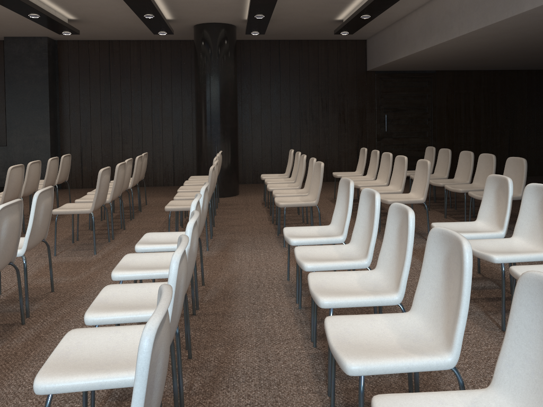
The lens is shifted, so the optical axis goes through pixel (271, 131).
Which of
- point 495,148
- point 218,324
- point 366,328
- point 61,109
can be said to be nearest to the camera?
point 366,328

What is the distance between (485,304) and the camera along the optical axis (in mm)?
3424

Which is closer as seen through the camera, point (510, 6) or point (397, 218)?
point (397, 218)

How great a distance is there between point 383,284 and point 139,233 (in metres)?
3.96

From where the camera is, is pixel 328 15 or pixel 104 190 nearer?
pixel 104 190

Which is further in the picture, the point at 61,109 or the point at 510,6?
the point at 61,109

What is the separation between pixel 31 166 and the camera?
6095 mm

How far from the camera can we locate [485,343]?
2.83 metres

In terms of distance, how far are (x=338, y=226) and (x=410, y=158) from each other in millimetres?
7184

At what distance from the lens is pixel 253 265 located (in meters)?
4.43

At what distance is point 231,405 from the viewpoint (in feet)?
7.39

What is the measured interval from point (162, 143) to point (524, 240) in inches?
310

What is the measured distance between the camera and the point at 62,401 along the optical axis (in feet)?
7.56

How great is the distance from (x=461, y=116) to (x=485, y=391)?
9.81 meters

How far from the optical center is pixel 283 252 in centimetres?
486

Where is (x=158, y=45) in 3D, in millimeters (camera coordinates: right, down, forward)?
(-2429, -1856, 9972)

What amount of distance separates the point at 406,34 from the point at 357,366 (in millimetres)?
7055

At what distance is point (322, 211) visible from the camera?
703cm

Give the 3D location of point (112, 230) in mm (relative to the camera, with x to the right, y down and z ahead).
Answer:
(-1886, 1166, 5500)

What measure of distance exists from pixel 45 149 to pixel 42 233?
6.57 m

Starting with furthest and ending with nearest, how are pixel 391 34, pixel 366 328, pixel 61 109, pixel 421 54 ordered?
pixel 61 109, pixel 391 34, pixel 421 54, pixel 366 328

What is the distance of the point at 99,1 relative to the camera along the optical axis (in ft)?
22.2

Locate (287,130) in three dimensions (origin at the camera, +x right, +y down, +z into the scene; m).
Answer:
(0.36, -0.04, 10.24)
